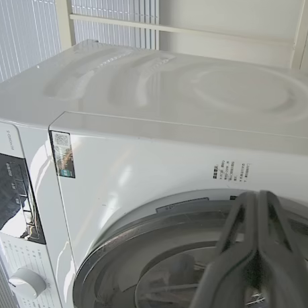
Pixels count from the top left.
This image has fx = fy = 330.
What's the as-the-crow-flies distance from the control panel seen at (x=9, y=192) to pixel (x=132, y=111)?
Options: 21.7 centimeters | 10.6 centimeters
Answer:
21.7 centimeters
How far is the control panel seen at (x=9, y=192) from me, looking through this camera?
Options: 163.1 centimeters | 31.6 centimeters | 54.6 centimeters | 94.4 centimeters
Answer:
54.6 centimeters
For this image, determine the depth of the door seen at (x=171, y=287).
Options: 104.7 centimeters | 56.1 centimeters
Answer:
56.1 centimeters
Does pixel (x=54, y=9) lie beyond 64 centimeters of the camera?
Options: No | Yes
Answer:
Yes
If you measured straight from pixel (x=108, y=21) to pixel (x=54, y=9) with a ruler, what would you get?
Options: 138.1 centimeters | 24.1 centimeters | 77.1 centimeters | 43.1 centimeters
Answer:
24.1 centimeters
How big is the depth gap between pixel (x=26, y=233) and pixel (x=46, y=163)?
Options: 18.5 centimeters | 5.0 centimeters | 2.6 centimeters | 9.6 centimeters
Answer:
9.6 centimeters
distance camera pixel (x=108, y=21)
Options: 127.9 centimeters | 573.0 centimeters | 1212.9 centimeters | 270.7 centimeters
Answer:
127.9 centimeters
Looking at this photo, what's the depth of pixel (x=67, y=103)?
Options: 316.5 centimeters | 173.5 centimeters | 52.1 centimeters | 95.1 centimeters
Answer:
52.1 centimeters
